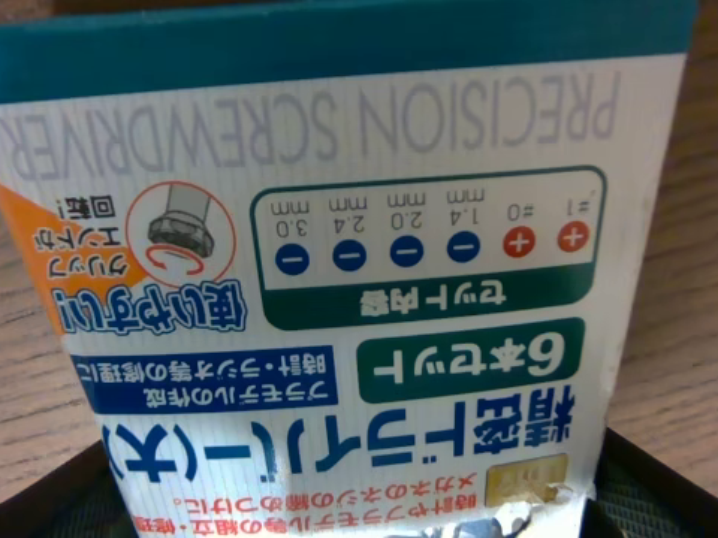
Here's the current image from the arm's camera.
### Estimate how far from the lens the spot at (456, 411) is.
63 mm

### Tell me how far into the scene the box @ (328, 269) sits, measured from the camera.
55 mm

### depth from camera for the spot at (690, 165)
74 mm

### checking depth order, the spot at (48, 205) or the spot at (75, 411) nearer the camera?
the spot at (48, 205)

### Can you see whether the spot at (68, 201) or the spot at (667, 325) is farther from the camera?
the spot at (667, 325)

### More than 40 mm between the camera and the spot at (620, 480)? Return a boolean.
true

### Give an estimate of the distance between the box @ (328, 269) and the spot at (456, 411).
26 mm

